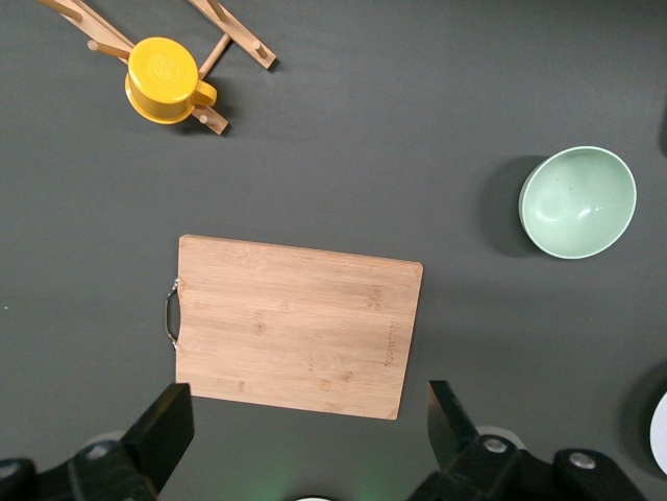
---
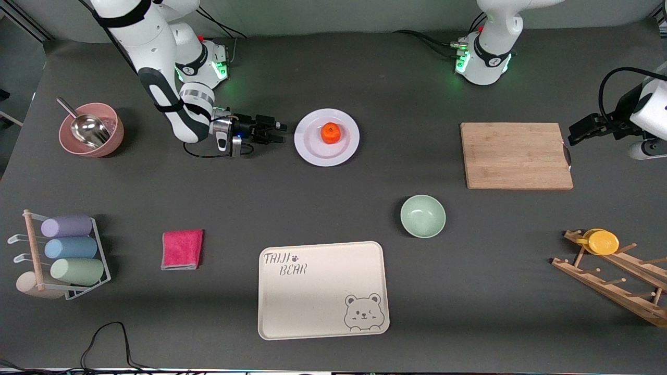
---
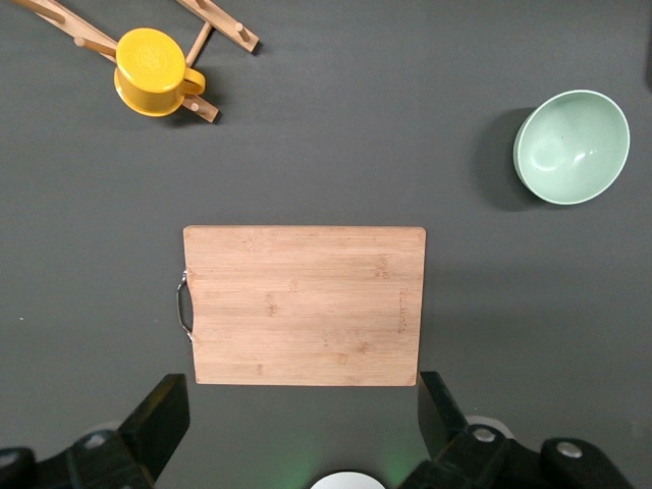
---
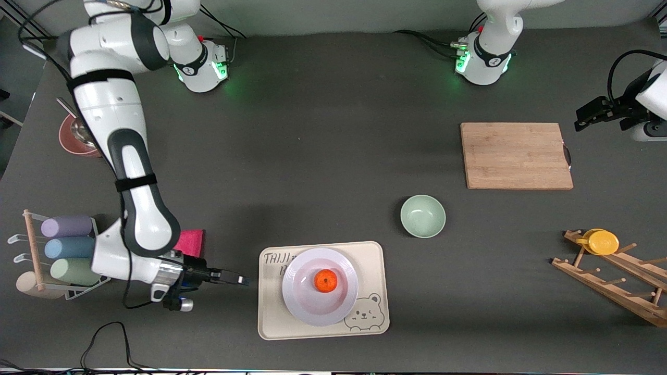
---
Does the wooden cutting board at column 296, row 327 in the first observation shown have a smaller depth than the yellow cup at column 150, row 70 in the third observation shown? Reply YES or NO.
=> NO
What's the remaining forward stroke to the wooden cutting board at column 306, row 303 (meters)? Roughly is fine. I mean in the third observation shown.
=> 0.40
